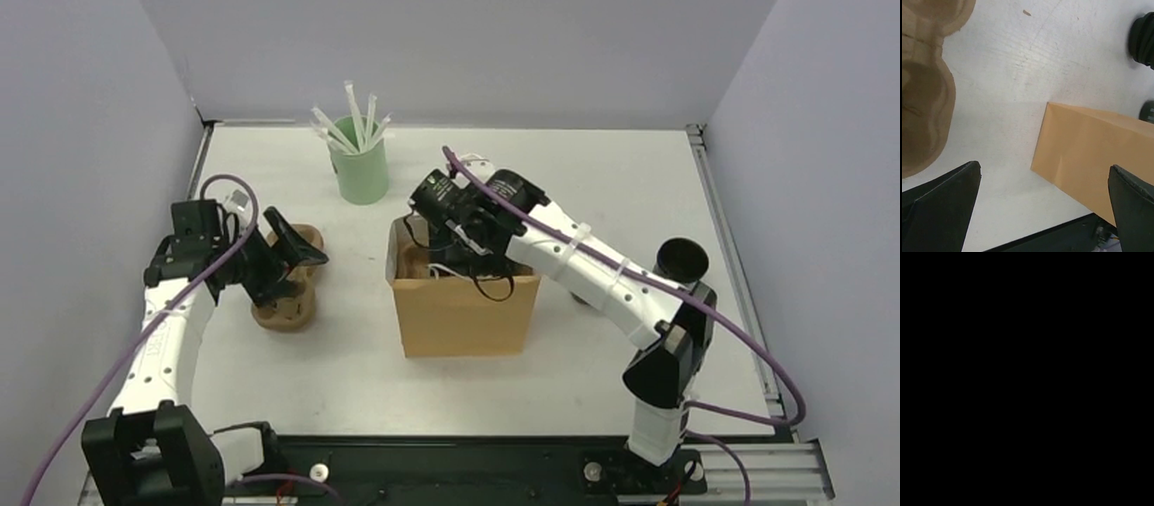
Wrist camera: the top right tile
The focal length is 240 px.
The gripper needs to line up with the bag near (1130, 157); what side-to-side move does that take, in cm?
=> 9.0 right
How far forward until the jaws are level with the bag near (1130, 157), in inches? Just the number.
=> 2.7
